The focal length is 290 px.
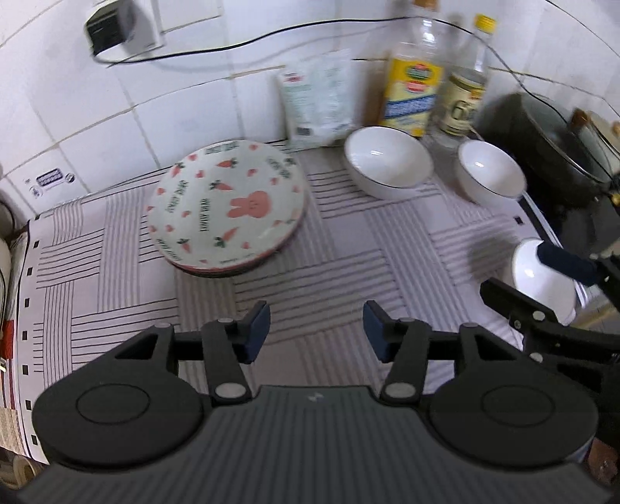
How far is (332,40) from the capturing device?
13.10 inches

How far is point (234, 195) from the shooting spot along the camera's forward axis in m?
0.363

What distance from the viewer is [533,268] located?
294 mm

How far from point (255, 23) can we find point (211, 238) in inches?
10.90

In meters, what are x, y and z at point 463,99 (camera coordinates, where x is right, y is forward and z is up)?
(0.237, 0.369, 0.217)

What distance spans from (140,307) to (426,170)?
402 mm

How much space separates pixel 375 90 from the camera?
0.426 meters

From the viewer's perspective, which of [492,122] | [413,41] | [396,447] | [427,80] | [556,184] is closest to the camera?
[396,447]

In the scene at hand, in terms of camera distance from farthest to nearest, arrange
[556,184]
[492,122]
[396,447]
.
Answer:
[492,122] → [556,184] → [396,447]

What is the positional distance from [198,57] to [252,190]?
0.647 feet

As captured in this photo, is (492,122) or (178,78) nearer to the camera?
(178,78)

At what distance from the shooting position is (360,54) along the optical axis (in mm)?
363

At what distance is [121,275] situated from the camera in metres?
0.325

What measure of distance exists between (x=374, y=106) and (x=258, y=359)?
0.426 meters

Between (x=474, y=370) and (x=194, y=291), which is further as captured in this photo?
(x=194, y=291)

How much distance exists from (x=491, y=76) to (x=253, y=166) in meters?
0.504

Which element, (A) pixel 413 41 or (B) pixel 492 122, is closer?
(A) pixel 413 41

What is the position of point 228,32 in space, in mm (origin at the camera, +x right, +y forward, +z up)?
(-104, 285, 258)

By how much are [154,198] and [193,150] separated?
131mm

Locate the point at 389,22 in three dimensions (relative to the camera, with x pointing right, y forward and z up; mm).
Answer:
(111, 320, 310)

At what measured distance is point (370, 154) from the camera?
393mm

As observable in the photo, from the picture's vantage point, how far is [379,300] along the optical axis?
0.315m

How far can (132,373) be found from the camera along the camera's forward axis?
5.9cm
